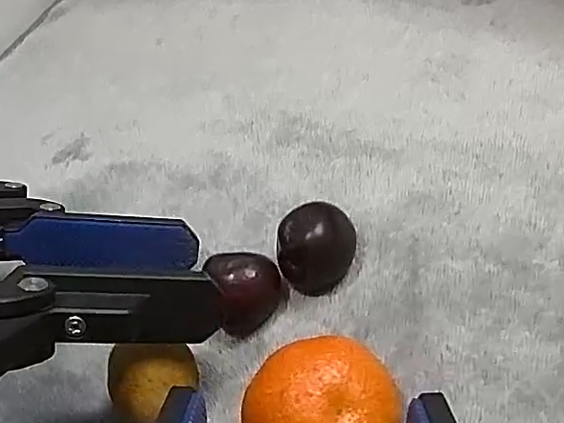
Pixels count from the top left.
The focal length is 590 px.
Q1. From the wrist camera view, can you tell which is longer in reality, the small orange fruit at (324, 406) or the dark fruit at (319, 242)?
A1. The small orange fruit

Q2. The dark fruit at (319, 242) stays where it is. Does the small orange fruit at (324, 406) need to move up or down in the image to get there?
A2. Up

